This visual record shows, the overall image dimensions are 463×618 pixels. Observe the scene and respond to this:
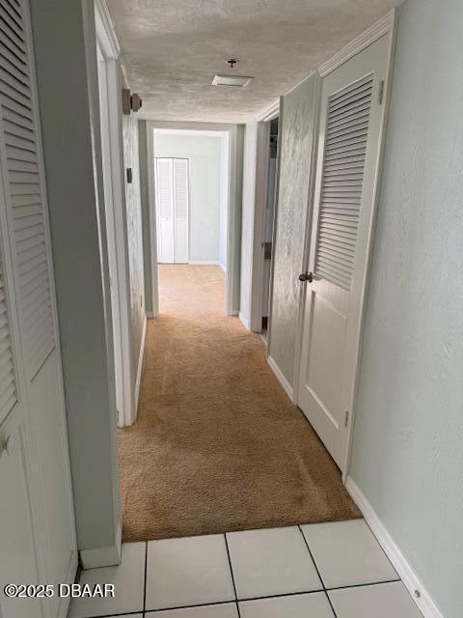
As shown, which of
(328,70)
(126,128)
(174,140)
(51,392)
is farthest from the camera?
(174,140)

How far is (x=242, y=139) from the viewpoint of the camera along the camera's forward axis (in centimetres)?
437

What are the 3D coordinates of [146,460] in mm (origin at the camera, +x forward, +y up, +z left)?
(2260, -816, 461)

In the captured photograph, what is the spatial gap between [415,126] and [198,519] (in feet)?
5.94

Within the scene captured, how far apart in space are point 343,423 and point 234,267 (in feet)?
9.34

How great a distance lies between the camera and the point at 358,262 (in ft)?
6.27

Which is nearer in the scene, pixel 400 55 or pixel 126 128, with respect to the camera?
pixel 400 55

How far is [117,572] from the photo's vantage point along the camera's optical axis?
5.28 ft

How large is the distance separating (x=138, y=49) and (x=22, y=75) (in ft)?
3.86

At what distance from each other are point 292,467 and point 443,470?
100 cm

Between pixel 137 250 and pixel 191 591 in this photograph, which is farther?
pixel 137 250

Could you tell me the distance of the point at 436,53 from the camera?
4.46 ft

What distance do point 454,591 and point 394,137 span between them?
158cm

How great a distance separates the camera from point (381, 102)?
1.70 m

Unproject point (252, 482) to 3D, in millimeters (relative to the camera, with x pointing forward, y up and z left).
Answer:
(2104, -871, -104)

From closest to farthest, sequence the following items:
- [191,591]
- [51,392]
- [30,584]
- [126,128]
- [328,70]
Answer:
[30,584]
[51,392]
[191,591]
[328,70]
[126,128]

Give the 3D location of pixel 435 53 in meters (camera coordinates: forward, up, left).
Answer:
(1.36, 0.83, -0.67)

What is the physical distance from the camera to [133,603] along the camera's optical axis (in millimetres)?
1487

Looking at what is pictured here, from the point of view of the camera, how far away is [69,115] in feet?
4.00

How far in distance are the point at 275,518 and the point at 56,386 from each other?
1153 millimetres

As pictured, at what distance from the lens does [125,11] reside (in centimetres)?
159

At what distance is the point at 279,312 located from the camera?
3211mm

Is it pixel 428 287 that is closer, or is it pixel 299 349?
pixel 428 287
